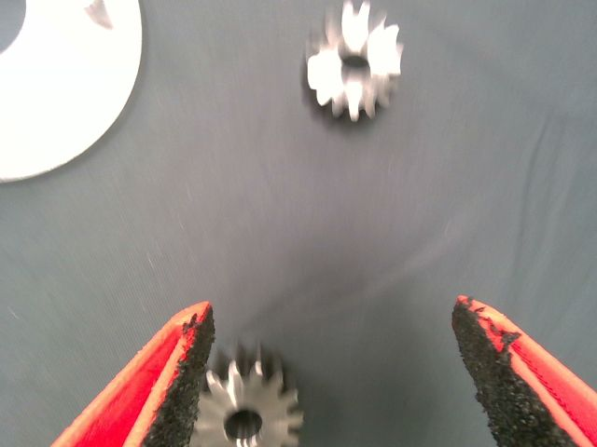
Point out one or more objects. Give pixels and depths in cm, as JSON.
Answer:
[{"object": "plate", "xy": [56, 102], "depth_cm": 14.8}, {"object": "larger gear", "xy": [248, 413], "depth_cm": 15.5}]

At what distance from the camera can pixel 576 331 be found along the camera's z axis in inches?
8.26

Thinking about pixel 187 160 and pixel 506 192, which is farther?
pixel 506 192

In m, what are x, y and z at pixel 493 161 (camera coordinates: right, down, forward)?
(0.103, -0.031, 0.193)

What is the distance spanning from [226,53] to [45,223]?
108 mm

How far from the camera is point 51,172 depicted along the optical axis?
14.9cm

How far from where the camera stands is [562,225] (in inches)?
8.08

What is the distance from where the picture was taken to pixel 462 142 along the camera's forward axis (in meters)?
0.189

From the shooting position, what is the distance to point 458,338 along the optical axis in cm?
9.2

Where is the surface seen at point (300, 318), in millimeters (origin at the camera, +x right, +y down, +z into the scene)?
(-2, 48, 171)

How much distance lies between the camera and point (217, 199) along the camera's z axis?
0.164 metres

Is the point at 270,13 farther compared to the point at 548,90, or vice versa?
the point at 548,90

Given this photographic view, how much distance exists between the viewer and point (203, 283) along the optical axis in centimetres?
16.2

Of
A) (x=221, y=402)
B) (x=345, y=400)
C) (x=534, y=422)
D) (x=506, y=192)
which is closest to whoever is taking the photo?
(x=534, y=422)

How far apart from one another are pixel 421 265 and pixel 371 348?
5.0 centimetres

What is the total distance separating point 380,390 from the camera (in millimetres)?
180

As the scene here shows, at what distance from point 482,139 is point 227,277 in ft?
0.494

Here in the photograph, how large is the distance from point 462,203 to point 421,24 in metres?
0.095
